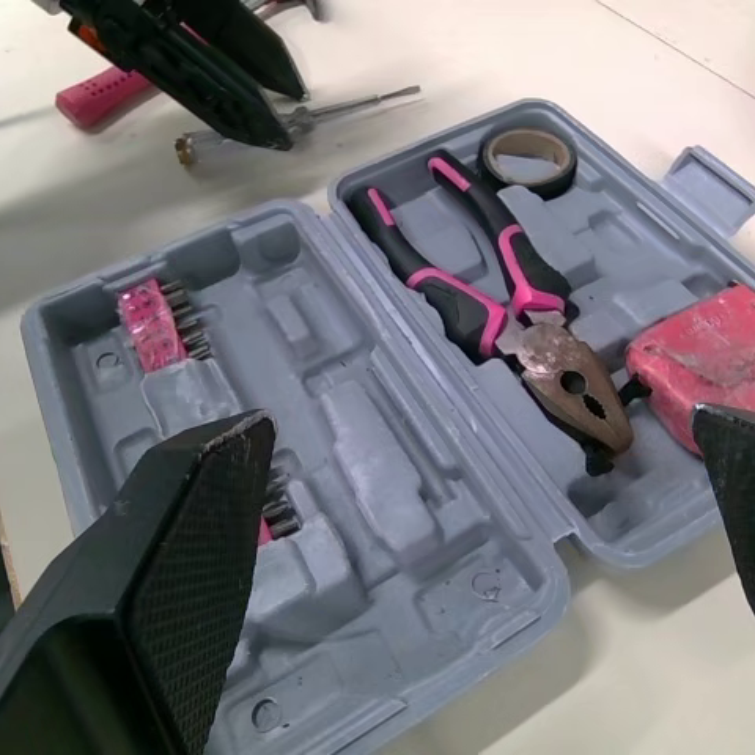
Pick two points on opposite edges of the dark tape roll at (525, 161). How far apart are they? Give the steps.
True size ≈ 4.3 cm
Opposite edges: (480, 152), (575, 171)
Apparent size = √((575 − 480)² + (171 − 152)²) = 97 px
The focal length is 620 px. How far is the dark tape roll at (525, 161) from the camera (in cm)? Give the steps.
Depth = focal length × true size / apparent size = 620 × 4.3 / 97 = 27.5 cm
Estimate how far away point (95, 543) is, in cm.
6.3
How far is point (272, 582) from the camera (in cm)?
17.4
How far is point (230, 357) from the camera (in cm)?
23.1
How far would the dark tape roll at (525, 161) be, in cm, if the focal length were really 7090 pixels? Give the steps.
Depth = focal length × true size / apparent size = 7090 × 4.3 / 97 = 314.3 cm
